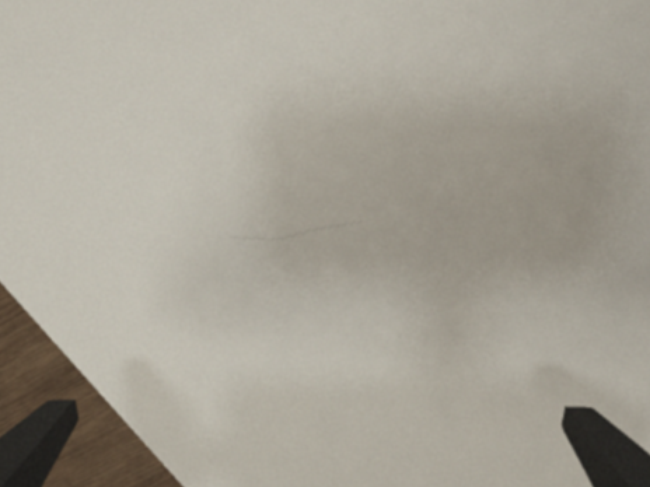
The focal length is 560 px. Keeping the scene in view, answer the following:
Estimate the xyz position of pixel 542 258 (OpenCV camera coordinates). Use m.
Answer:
(0.051, 0.004, 0.133)

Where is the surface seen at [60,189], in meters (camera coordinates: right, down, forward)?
(-0.060, -0.012, 0.127)

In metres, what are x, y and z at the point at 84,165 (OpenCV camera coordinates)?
(-0.053, -0.017, 0.125)

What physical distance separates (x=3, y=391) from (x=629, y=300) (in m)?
1.337

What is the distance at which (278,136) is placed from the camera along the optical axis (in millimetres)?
123

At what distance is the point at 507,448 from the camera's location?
155 millimetres

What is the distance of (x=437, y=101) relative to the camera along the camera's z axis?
0.120 m

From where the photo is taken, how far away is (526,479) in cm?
15.9

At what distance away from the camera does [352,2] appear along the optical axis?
11.3 centimetres

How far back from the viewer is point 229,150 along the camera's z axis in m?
0.124

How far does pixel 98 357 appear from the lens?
14.4cm

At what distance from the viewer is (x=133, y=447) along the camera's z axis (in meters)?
1.249

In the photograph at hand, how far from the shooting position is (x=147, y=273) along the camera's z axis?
0.135 m
